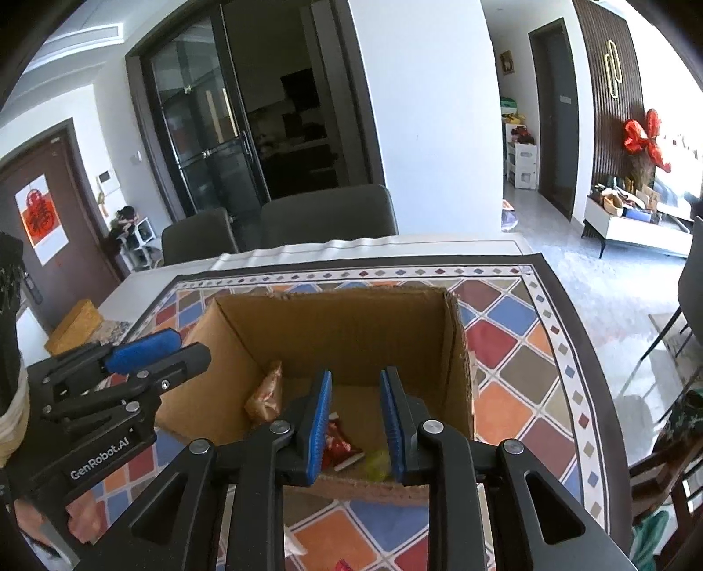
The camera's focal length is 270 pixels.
<question>In this picture, how far from the camera is the surface at x=385, y=507, in millimeters? Leave out the unit.</question>
<answer>205</answer>
<question>I want to know how far the surface at x=331, y=90 is from the camera. Answer in millimeters. Leave out the unit.</question>
<answer>1120</answer>
<question>From the surface at x=373, y=74, how far is the surface at x=575, y=220, in millimeters? Leave out the unit.</question>
<answer>2219</answer>
<question>Report the depth value at the surface at x=373, y=74. Answer in millimeters. Leave out the unit.</question>
<answer>881</answer>
<question>Is the surface at x=255, y=99 further back in the scene than the surface at x=394, y=397?</question>
<answer>yes</answer>
<question>distance from camera to the surface at x=575, y=220, in millimeters? Leave out the unit.</question>
<answer>1836</answer>
<question>Estimate how far from the lens the surface at x=325, y=185 is. Answer in millimeters. Leave out the unit.</question>
<answer>3183</answer>
<question>Judging from the image, how far is the surface at x=325, y=185 from the surface at x=255, y=99, in millimeters? Leave out the unit.</question>
<answer>1580</answer>
